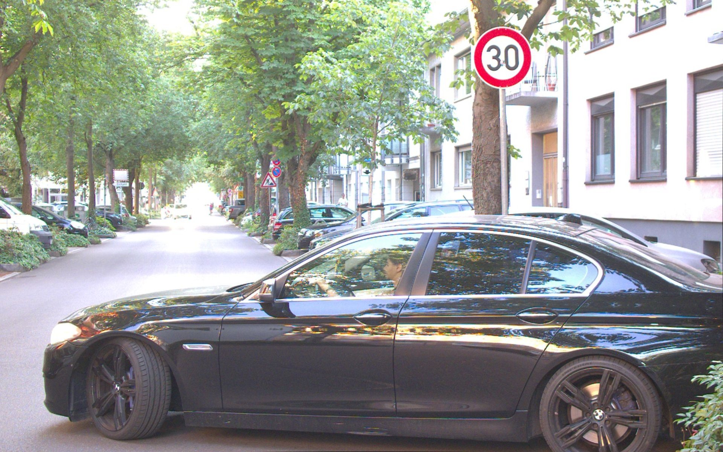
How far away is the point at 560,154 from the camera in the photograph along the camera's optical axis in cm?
3489

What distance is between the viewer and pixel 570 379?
24.2ft

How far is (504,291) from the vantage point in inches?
355

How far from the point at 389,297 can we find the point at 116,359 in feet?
6.81

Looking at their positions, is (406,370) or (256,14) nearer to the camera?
(406,370)

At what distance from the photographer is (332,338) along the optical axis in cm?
763

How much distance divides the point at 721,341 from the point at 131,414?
361 cm

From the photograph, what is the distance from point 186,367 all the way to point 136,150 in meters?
71.2

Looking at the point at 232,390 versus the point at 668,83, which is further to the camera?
the point at 668,83

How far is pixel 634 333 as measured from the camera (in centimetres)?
717

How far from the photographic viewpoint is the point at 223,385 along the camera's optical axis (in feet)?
25.9

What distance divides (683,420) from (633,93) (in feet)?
69.2

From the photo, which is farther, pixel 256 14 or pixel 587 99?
pixel 256 14

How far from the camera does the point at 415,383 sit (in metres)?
7.44

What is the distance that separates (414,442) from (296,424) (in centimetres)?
74

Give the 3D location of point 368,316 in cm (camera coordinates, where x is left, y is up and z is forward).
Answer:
(-6, -56, 768)

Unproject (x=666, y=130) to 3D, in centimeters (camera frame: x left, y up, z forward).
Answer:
(-644, 189, 2699)

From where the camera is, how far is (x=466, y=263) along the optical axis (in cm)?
796

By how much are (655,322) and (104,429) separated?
362 centimetres

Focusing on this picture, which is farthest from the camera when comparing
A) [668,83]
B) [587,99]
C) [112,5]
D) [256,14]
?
[256,14]

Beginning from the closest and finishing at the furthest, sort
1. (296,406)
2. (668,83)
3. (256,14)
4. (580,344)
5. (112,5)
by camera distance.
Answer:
(580,344)
(296,406)
(668,83)
(112,5)
(256,14)

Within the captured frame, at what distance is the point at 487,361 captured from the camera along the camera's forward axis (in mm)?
7384

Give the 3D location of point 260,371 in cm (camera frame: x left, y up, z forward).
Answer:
(59, -90, 777)
